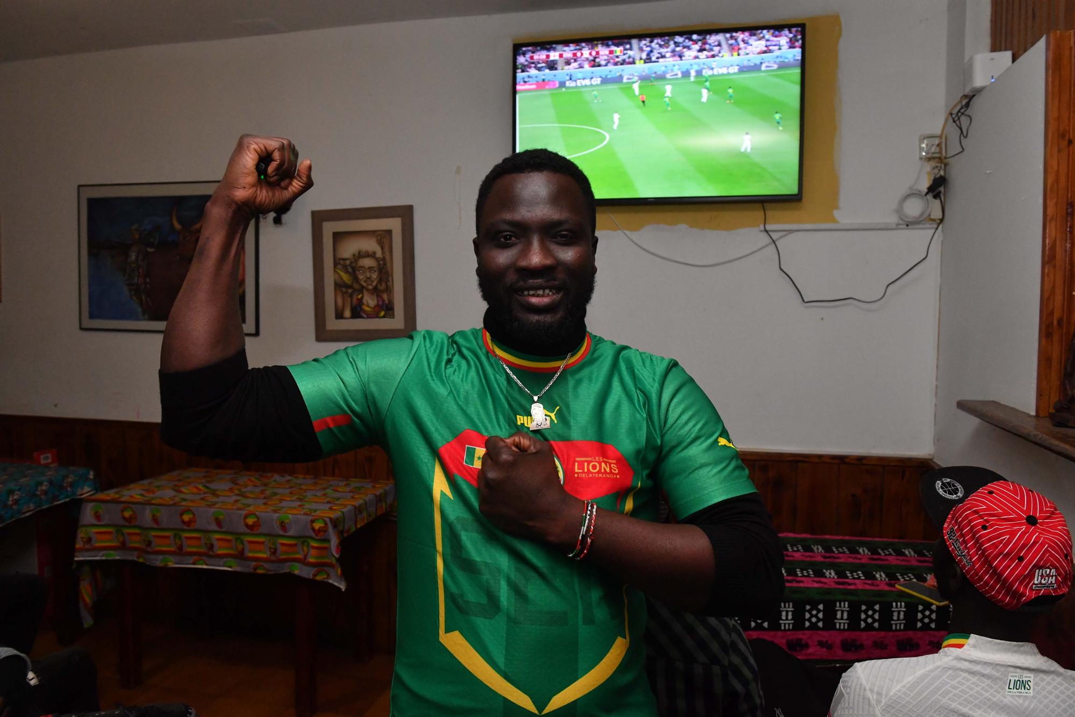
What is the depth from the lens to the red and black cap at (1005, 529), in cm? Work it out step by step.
Edge pixels: (930, 517), (1064, 517)
True size parallel to the image plane ~ 23.3 cm
Apparent size = 1064 - 930 = 134 px
Focal length ~ 680 px
Distance = focal length * true size / apparent size = 680 * 23.3 / 134 = 118.2 cm
